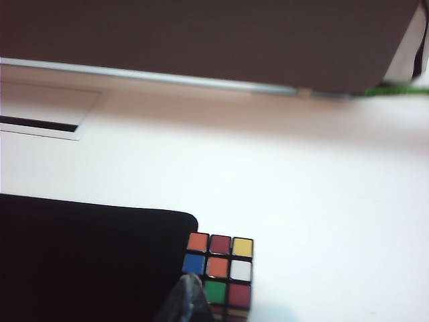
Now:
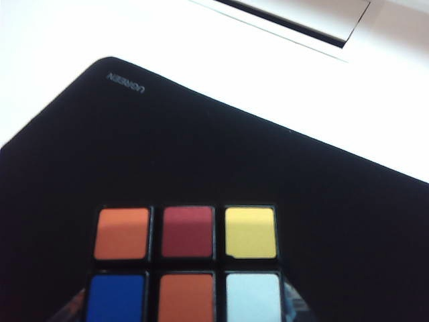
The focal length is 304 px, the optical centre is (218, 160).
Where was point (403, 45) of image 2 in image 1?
[119, 118]
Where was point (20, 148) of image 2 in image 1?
out of view
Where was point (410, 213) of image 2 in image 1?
[97, 227]
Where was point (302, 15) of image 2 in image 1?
[51, 114]
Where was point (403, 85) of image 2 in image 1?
[113, 146]
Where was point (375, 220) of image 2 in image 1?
[74, 238]
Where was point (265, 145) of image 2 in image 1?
[9, 214]
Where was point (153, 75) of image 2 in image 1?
out of view
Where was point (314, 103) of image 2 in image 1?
[50, 175]
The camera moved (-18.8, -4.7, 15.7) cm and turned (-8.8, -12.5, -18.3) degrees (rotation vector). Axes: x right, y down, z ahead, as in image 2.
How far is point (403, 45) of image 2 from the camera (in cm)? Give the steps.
Same point in image 1: (119, 118)
Lens distortion: small
Corrected for the turn = (119, 118) rotated by (8.8, 12.5, 18.3) degrees = (210, 53)
Disparity in x = 210 - 403 = -193 px
Pixels from centre = 210 - 218 = -8 px
Depth = (focal length * move right - pixels from centre * move ahead) / disparity = (304 * (-18.8) - (-8) * 15.7) / (-193) = (-5715.2 - (-125.6)) / (-193) = -5589.6 / (-193) = 29.0 cm
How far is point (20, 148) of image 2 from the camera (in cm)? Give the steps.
Same point in image 1: out of view, so can't triangulate
Depth ~ 22.0 cm
